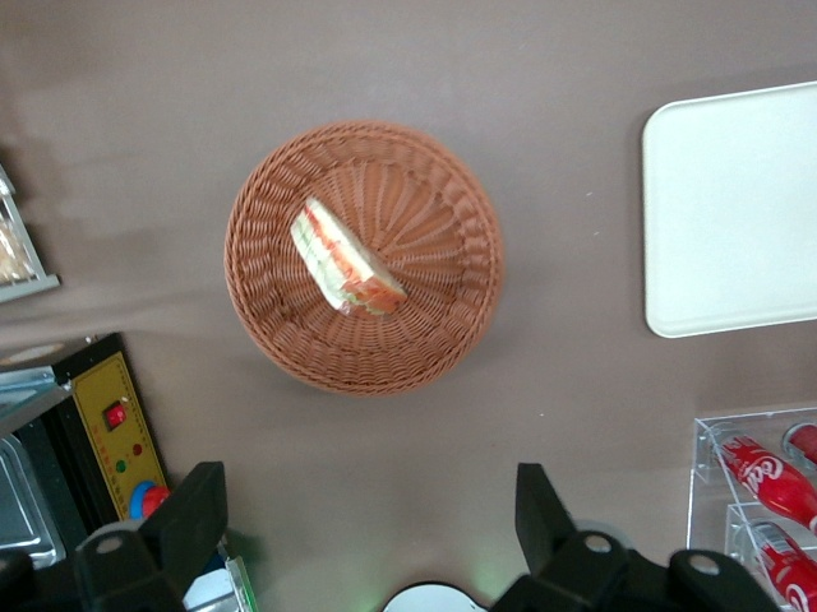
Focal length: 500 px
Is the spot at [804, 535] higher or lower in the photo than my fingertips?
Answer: lower
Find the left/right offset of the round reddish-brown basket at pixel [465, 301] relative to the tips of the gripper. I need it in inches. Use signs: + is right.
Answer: 3
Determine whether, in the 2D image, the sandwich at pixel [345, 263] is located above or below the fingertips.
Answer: above
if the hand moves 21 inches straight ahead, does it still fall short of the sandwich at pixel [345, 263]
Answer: no
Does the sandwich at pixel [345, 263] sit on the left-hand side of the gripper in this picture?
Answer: yes
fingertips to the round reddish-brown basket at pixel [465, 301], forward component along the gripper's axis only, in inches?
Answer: 16
